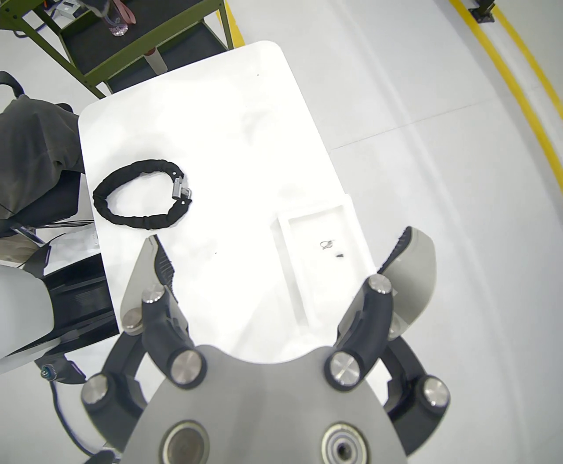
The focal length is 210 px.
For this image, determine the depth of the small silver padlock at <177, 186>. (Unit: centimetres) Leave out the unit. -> 47.3
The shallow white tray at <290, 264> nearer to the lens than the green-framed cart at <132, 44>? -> yes
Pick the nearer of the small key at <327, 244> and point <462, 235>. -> small key at <327, 244>
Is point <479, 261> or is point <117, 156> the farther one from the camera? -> point <479, 261>
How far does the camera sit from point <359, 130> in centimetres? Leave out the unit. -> 114.3
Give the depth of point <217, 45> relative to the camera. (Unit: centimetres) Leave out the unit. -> 106.0
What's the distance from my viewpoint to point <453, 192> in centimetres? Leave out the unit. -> 108.9
